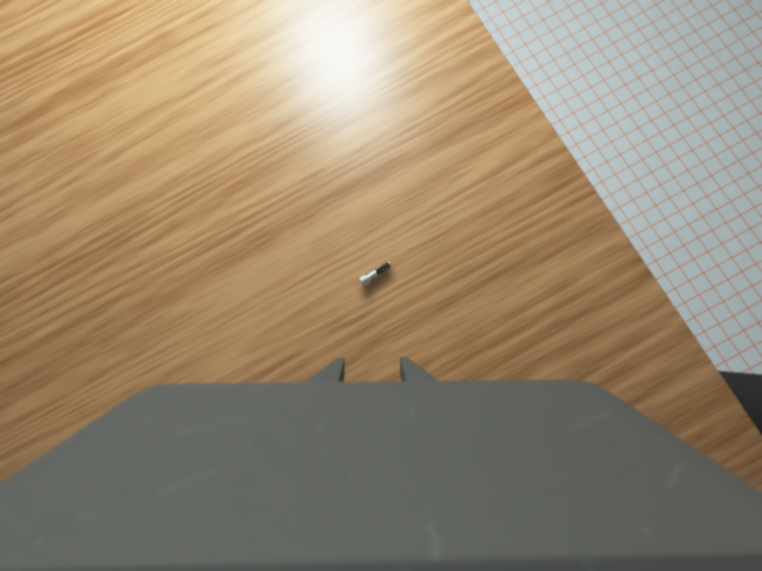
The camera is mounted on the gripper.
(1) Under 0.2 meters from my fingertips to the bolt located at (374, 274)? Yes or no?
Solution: No
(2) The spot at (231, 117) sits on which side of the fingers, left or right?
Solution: Left
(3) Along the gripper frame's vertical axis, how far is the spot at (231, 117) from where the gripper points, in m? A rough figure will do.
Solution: 0.19 meters up
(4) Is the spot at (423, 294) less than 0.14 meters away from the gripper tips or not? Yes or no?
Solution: No
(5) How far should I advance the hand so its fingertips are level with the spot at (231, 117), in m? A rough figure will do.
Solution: About 0.33 meters
